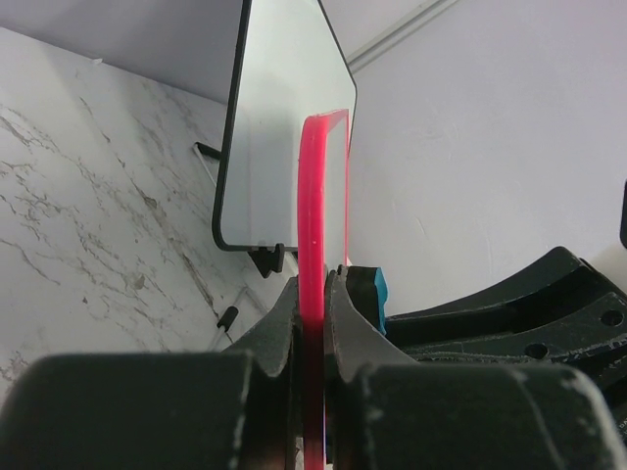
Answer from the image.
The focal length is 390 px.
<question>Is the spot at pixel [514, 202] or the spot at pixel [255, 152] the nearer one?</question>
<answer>The spot at pixel [255, 152]</answer>
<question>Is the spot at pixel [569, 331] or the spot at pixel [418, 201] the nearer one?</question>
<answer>The spot at pixel [569, 331]</answer>
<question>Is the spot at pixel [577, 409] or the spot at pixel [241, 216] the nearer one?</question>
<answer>The spot at pixel [577, 409]</answer>
